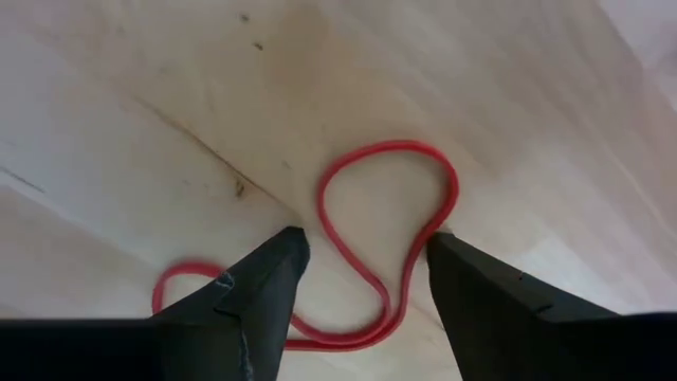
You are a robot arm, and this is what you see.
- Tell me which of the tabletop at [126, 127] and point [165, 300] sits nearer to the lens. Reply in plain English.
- The tabletop at [126, 127] is the nearer one.
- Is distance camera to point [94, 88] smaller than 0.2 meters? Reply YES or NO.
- YES.
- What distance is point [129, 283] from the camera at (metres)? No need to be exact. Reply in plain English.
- 0.11 meters or so.
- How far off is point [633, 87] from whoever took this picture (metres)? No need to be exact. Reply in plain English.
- It's roughly 0.08 meters from the lens.
